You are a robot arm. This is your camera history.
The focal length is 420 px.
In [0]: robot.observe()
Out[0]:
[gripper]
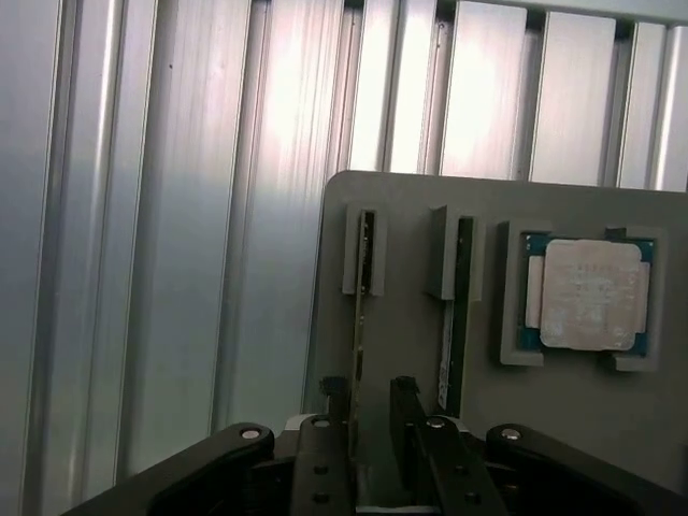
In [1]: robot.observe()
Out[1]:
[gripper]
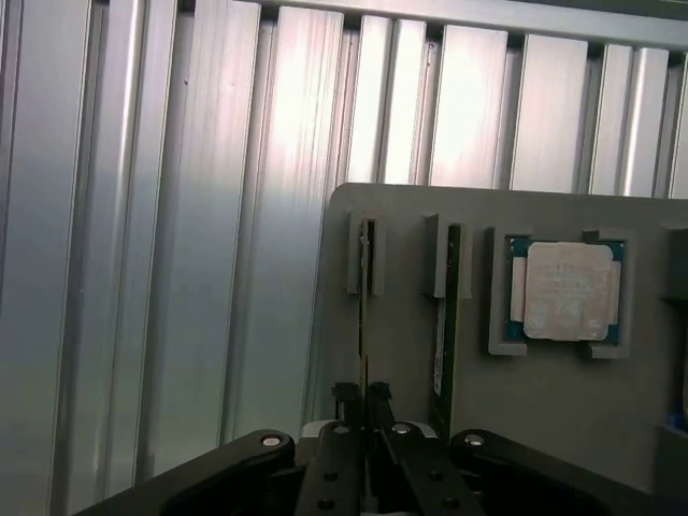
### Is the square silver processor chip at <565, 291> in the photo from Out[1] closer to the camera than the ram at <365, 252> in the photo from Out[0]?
no

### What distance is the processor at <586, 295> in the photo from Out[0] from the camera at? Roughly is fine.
165 mm

